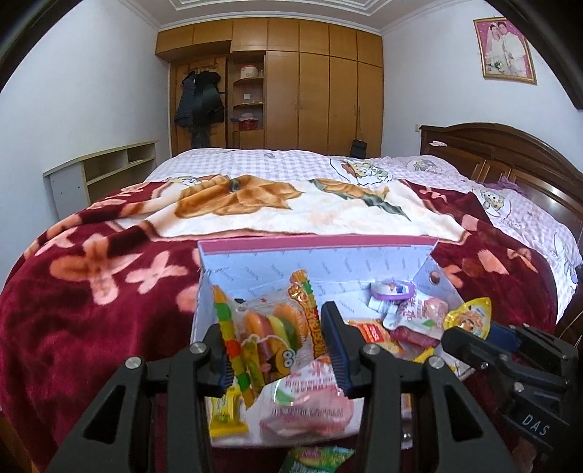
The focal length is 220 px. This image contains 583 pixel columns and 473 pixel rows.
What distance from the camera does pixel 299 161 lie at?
90.5 centimetres

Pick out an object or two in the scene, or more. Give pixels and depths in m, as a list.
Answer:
- open box [313,251]: 0.221 m
- burger gummy pack [273,328]: 0.091 m
- red flowered blanket [91,284]: 0.238 m
- bed [277,160]: 0.901 m

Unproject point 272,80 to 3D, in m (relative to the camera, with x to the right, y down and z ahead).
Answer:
(-0.112, -2.077, 2.172)

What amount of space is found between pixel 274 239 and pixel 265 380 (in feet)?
0.448

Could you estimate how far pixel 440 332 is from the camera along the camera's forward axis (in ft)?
0.579

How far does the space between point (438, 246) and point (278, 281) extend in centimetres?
37.0

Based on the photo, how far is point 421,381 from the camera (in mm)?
59

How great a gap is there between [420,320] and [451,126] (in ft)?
6.932

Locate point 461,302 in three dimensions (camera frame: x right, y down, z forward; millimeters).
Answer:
(213, 63, 194)

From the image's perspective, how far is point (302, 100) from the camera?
2.336 m

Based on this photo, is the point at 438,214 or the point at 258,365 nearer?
the point at 258,365

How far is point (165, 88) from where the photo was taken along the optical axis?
90.56 inches

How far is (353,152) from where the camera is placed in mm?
2635

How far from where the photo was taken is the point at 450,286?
8.41 inches

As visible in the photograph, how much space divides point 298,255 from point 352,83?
311.4cm

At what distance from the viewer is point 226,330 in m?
0.077

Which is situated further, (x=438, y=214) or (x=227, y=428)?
(x=438, y=214)

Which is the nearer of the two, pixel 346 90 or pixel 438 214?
pixel 438 214
